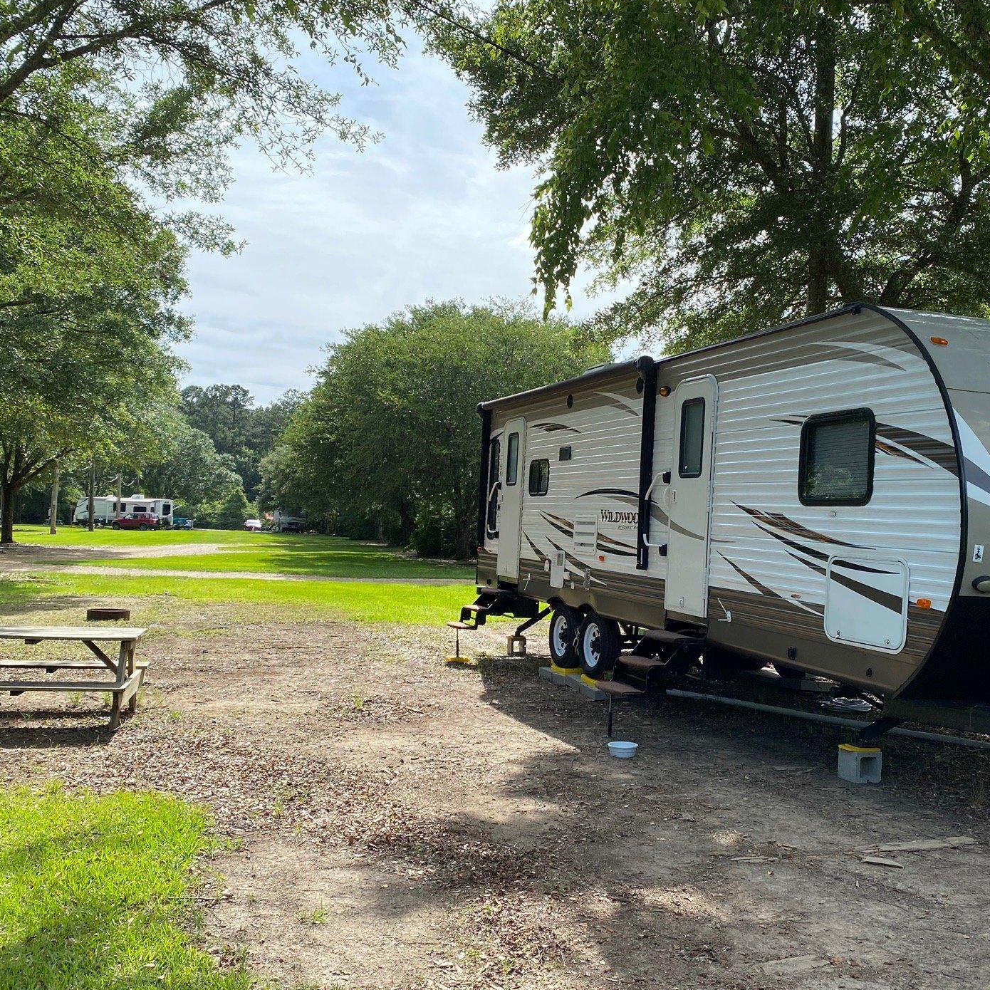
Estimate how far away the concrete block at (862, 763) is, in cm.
734.4
